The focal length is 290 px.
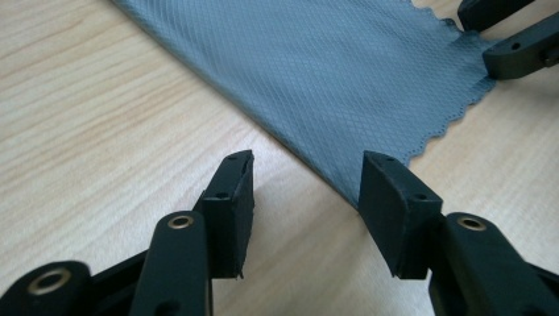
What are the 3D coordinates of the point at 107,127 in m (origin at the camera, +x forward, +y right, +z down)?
(0.126, -0.076, -0.014)

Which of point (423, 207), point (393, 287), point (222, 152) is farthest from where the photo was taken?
point (222, 152)

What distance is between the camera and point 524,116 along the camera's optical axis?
13.3 centimetres

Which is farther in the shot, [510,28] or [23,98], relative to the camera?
[510,28]

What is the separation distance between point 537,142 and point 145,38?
0.644ft

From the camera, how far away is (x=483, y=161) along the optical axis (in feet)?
0.398

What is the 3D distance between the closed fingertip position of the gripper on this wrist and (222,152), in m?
0.036

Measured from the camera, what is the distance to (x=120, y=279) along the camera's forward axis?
0.061 metres

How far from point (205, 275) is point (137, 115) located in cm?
10.1

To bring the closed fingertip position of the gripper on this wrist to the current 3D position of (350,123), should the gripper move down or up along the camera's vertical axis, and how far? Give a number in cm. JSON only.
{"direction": "up", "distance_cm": 2.3}

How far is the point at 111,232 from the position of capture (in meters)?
0.104

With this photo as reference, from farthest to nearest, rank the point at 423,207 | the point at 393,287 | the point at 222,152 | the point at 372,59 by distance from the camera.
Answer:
1. the point at 372,59
2. the point at 222,152
3. the point at 393,287
4. the point at 423,207

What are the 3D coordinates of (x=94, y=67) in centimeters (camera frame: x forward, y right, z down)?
(14.2, -9.3, -4.5)

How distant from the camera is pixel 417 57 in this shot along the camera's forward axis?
0.149m

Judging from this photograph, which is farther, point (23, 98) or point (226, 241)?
point (23, 98)

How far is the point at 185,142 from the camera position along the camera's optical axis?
4.83 inches

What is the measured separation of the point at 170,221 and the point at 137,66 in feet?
0.354

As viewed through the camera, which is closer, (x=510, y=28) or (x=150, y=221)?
(x=150, y=221)

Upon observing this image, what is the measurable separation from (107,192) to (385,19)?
16.6cm

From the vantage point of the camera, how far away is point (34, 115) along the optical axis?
0.420 feet

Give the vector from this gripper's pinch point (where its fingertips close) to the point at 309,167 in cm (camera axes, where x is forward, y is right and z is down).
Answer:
(0.5, 0.3, -0.4)

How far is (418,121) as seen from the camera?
5.09 inches

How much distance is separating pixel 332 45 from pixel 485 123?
0.271ft

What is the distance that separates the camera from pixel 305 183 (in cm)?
11.5

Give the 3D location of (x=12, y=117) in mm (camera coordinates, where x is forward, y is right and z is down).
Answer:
(127, -119, -18)

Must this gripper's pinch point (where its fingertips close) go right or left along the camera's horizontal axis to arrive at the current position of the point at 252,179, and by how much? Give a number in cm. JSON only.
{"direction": "left", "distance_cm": 1.8}

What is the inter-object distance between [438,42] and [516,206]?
0.092m
